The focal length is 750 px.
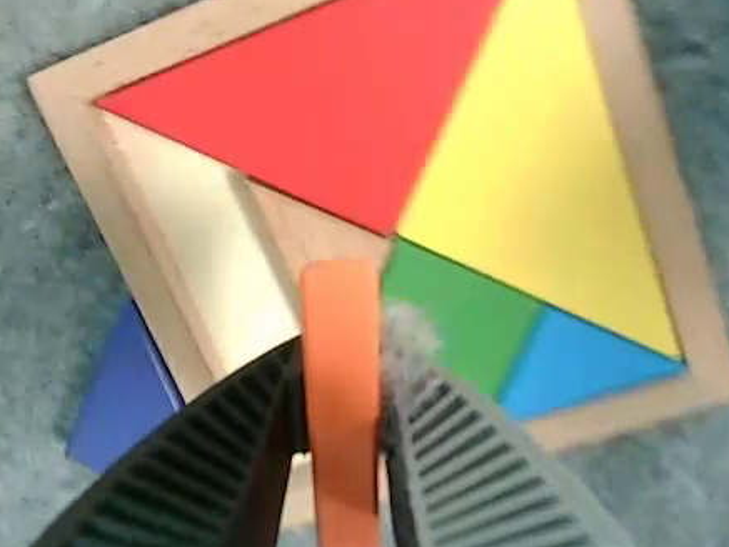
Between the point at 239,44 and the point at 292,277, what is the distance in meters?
0.052

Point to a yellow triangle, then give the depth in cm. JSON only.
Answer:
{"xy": [527, 162], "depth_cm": 15.9}

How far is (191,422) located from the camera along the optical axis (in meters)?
0.106

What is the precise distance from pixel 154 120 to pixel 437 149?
6.1cm

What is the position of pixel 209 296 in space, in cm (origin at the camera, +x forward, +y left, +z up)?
(17.8, 3.7, -0.5)

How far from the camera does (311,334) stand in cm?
10.6

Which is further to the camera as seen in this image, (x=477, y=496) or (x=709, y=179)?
(x=709, y=179)

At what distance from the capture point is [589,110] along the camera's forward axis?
0.157 meters

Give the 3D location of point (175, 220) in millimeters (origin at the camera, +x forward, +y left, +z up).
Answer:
(172, 43, 12)

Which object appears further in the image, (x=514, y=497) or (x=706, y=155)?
(x=706, y=155)

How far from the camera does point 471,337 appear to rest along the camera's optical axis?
17.1 cm

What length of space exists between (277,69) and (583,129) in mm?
65

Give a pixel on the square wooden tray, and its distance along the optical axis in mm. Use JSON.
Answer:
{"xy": [654, 179], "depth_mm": 162}

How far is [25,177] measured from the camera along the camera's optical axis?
0.175 metres

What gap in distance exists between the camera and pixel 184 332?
17.8 centimetres

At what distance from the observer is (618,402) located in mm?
177

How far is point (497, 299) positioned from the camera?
16.8cm

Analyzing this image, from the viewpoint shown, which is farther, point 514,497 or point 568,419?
point 568,419

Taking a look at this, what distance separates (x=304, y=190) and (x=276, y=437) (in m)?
0.067

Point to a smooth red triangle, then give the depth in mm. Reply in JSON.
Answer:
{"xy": [329, 97], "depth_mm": 158}
